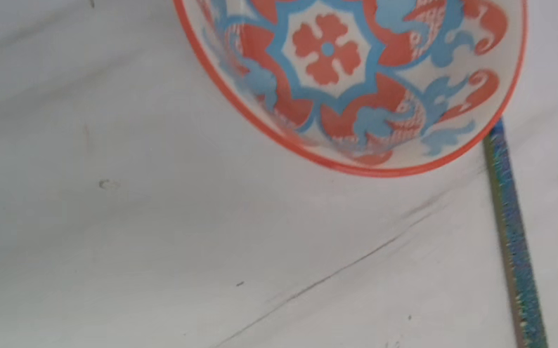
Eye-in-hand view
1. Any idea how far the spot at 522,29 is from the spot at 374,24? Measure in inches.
2.3 in
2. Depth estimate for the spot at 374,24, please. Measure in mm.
206 mm
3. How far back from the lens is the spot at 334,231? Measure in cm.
19.3 cm
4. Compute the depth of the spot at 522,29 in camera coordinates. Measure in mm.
171 mm
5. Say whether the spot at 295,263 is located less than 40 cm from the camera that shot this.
Yep
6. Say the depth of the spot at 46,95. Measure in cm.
18.3 cm
